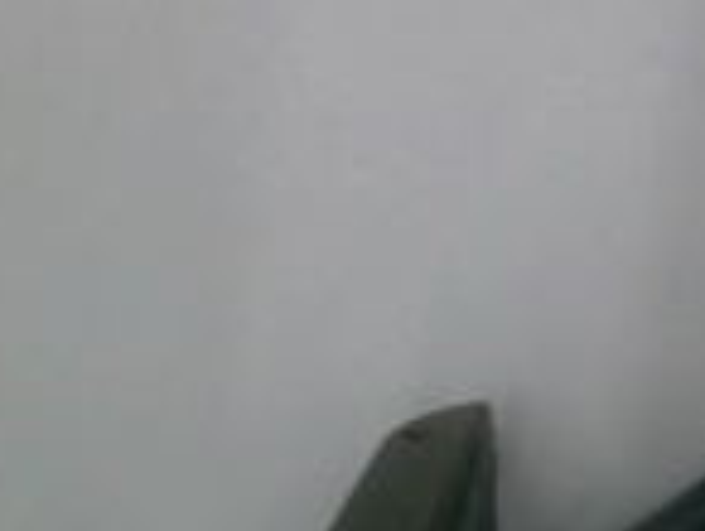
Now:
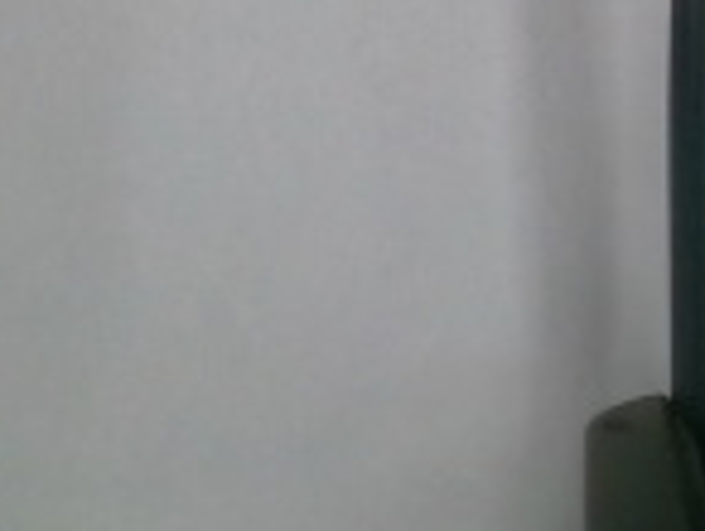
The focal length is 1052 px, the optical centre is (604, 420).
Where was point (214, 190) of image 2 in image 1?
[462, 374]
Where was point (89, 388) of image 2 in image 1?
out of view
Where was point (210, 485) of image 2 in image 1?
out of view
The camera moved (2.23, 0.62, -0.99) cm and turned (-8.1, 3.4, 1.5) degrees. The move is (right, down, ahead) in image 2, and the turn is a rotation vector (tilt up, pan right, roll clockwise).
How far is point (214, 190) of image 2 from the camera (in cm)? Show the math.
Match in image 1: (462, 374)
Lens distortion: small
Corrected for the turn = (462, 374) rotated by (8.1, -3.4, -1.5) degrees = (392, 226)
Disparity in x = 392 − 214 = 178 px
Pixels from centre = 392 − 604 = -212 px
Depth = (focal length × move right − pixels from centre × move ahead) ÷ disparity = (1052 × 2.23 − (-212) × (-0.99)) ÷ 178 = (2345.96 − 209.88) ÷ 178 = 2136.08 ÷ 178 = 12.0 cm
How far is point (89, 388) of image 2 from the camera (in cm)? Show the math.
Match in image 1: out of view, so can't triangulate
Estimated depth ≈ 12.1 cm
